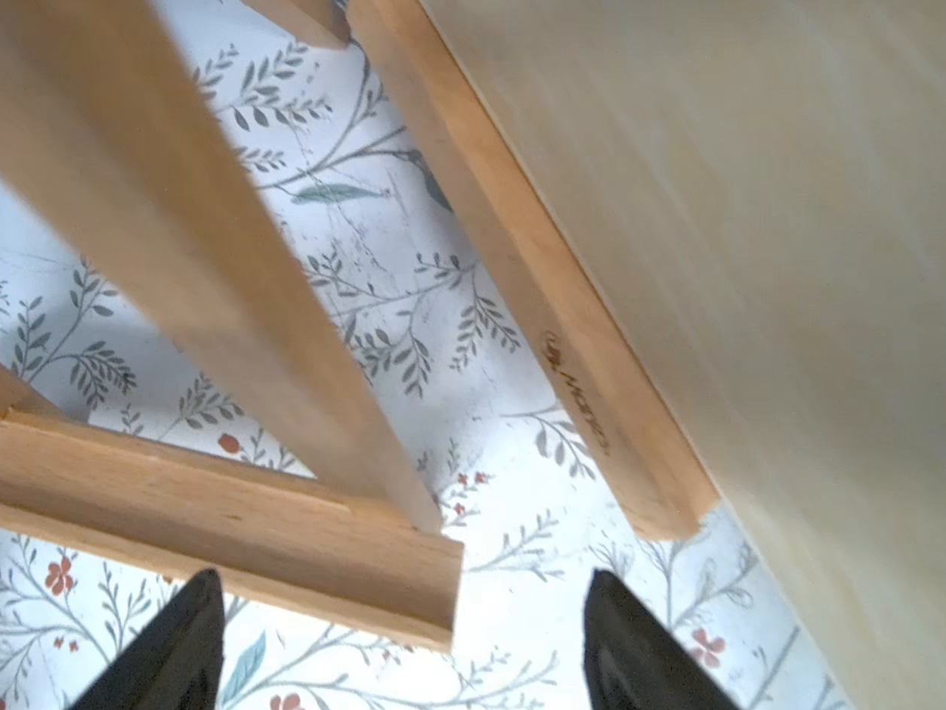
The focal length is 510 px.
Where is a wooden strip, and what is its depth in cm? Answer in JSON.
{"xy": [632, 435], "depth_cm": 14.1}
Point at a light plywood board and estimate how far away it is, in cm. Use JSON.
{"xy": [814, 82], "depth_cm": 7.4}
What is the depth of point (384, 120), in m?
0.229
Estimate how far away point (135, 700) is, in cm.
6.6
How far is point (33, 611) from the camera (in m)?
0.208
